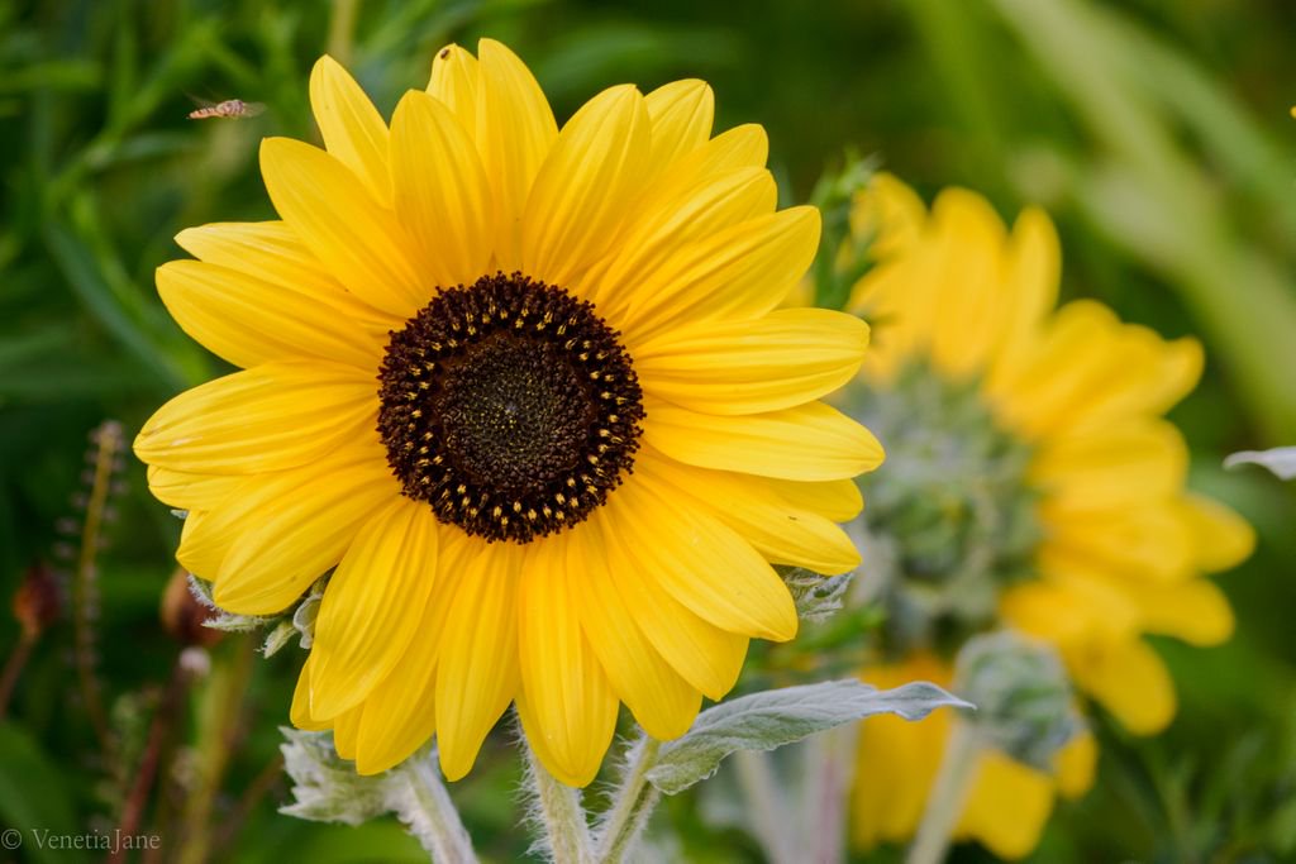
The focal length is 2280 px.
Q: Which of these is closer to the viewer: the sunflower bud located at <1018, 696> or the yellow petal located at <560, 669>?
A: The yellow petal.
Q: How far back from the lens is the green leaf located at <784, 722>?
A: ~28.7 centimetres.
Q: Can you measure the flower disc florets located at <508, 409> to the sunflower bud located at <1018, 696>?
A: ~11.1 centimetres.
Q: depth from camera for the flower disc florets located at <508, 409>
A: ~31.5 centimetres.
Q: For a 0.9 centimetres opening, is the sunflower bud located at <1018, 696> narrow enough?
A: No.
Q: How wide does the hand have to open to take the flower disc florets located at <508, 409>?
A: ~3.5 centimetres.
